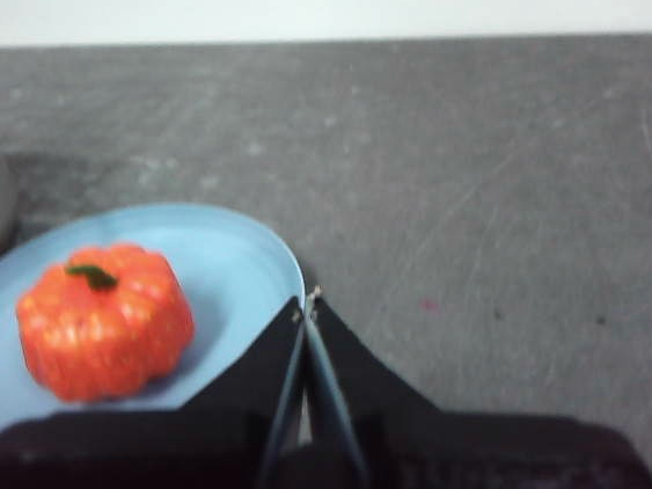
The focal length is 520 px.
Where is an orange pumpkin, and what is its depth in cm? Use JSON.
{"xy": [104, 320], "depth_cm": 23.2}
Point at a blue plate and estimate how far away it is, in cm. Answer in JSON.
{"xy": [239, 274], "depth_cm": 32.6}
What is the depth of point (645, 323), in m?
0.28
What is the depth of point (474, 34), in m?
0.71
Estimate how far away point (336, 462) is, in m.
0.08
